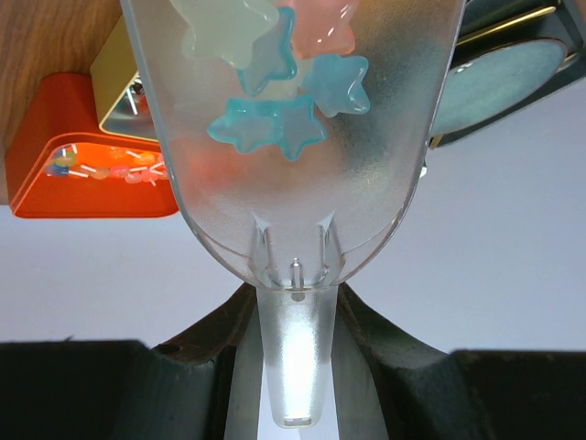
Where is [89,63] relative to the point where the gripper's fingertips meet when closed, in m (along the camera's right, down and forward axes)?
(-0.159, -0.141, 0.122)

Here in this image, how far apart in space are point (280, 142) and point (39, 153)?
291mm

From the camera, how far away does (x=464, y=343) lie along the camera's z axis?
3.3 centimetres

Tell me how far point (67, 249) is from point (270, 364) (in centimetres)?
57.4

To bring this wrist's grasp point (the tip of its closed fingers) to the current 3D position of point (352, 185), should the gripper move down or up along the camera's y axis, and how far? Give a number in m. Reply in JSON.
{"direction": "up", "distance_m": 0.027}

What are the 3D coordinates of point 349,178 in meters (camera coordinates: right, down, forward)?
(0.011, -0.011, 0.080)

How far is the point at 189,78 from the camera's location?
0.219ft

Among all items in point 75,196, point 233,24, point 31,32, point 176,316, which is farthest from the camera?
point 176,316

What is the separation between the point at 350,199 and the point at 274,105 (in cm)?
2.7

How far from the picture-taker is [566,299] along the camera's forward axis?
0.530 metres

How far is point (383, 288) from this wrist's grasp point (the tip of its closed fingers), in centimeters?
58.8

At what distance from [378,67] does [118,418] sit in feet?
0.218

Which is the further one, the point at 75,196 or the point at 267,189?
the point at 75,196

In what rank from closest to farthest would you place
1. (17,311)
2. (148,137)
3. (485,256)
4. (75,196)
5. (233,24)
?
1. (233,24)
2. (148,137)
3. (75,196)
4. (17,311)
5. (485,256)

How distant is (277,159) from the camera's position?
0.076 meters

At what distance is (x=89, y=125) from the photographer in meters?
0.271

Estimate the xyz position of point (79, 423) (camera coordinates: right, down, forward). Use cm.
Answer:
(-1.8, 1.6, 2.9)

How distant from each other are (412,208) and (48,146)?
56.5 centimetres

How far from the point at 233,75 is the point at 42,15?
24.1 cm

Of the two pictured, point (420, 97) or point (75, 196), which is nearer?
point (420, 97)

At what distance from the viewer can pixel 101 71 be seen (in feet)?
0.854

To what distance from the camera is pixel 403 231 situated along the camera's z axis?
2.232ft

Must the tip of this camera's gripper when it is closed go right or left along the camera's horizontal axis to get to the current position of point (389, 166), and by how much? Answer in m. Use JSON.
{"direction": "right", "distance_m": 0.021}

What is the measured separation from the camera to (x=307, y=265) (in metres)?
0.092

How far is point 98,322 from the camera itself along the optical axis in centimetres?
56.8

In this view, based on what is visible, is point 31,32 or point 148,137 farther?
point 148,137

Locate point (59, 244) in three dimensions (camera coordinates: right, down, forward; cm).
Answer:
(-37.6, 2.9, 55.7)
